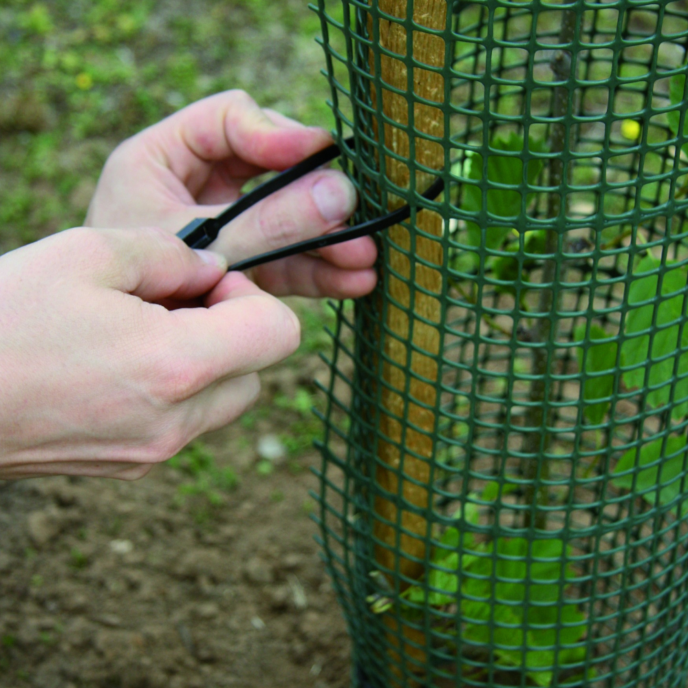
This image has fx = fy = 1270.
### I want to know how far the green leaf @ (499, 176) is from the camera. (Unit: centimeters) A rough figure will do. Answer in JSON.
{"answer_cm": 54}

